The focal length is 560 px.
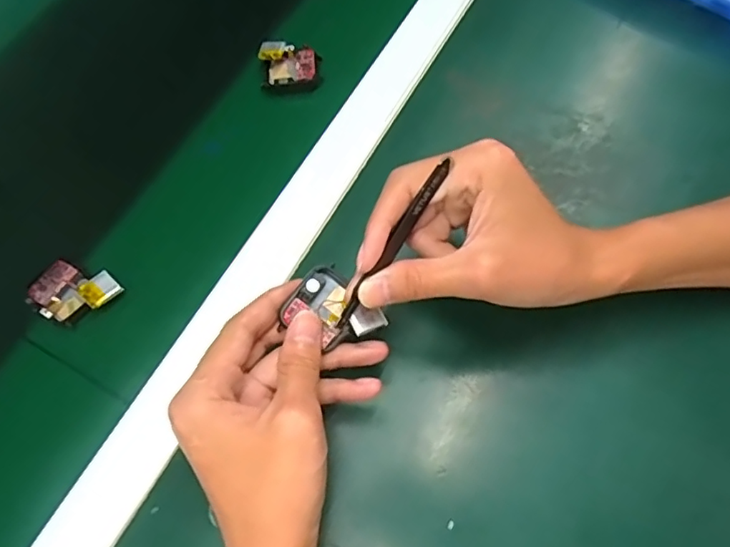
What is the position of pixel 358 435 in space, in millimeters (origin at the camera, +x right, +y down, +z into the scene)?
(-4, 94, 327)

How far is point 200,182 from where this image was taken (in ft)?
1.42

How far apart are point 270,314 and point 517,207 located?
5.54 inches

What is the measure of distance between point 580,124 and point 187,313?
1.022ft

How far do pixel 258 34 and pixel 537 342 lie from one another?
139.6 centimetres

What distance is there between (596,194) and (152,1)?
1.36 m

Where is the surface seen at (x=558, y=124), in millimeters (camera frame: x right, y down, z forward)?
(143, -110, 416)

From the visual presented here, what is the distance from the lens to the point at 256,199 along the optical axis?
1.390 feet

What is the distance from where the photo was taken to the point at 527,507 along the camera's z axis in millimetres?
306

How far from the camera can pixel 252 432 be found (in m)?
0.26

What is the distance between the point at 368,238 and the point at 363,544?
0.17 meters

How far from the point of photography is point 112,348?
36.6 centimetres

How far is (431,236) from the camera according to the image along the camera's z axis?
0.31 meters

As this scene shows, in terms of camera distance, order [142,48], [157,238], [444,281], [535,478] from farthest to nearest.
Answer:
1. [142,48]
2. [157,238]
3. [535,478]
4. [444,281]

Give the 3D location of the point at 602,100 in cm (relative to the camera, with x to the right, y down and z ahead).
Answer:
(17.8, -12.9, 42.1)

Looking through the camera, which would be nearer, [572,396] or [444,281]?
[444,281]

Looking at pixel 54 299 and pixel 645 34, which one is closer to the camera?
pixel 54 299

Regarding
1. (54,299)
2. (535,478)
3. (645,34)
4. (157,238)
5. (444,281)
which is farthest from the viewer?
(645,34)

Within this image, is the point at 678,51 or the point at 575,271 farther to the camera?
the point at 678,51

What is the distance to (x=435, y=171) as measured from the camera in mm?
278

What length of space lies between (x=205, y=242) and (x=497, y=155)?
0.23 meters

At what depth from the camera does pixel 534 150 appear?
40.8 cm

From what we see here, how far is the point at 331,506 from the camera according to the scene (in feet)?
1.02
